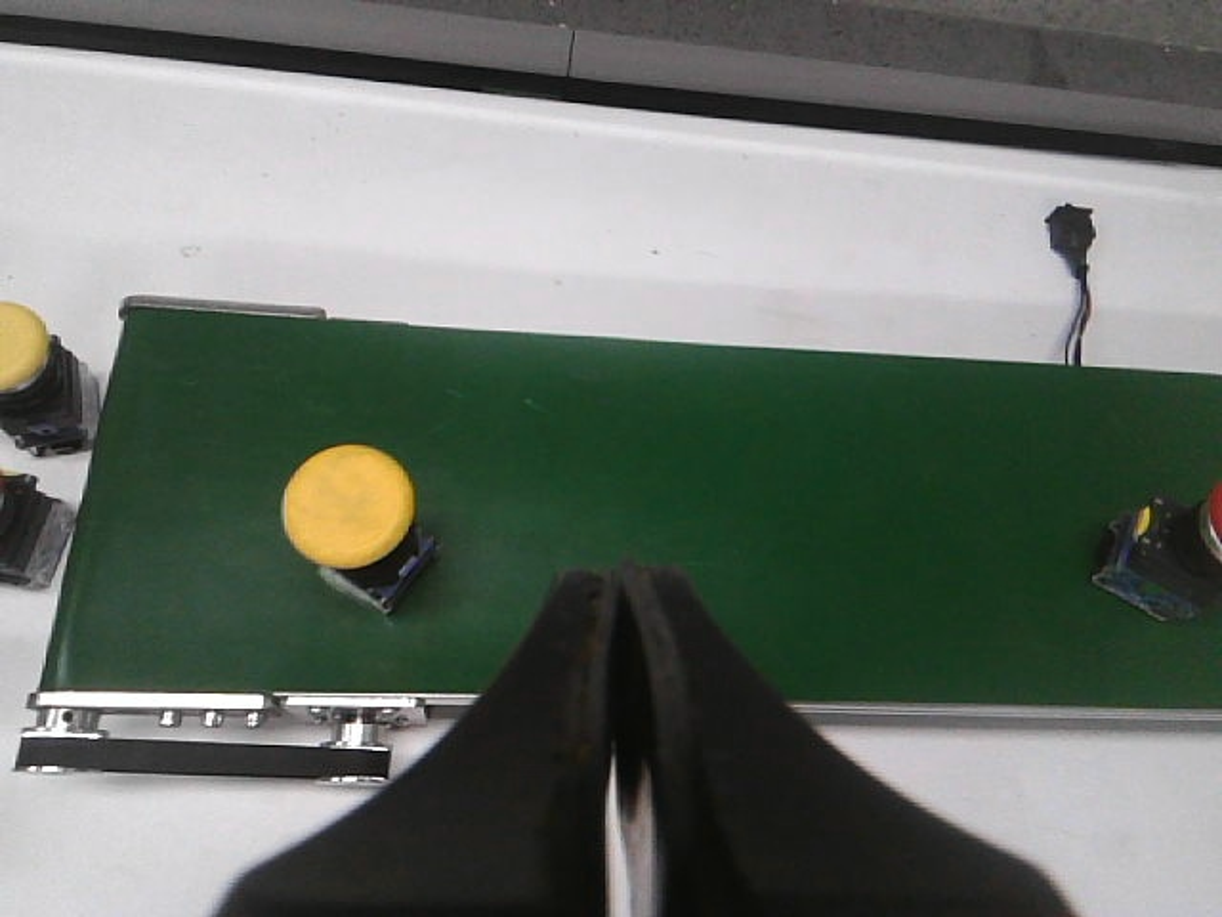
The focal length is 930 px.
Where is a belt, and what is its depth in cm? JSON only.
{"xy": [764, 497], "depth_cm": 37.6}
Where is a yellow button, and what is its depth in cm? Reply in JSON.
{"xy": [348, 509], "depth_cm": 30.0}
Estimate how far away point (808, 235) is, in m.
0.510
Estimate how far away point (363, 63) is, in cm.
51.3
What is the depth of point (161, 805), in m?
0.368
